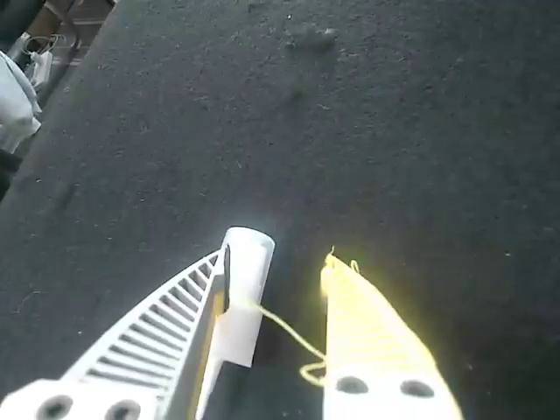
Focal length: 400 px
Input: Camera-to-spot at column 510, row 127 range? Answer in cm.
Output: roughly 9.3 centimetres
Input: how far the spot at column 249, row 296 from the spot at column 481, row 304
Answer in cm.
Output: roughly 5.5 centimetres
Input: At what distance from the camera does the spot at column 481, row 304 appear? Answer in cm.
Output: roughly 8.5 centimetres
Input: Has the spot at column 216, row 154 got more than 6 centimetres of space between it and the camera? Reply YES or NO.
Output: YES
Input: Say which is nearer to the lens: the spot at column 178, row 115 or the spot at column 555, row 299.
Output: the spot at column 555, row 299
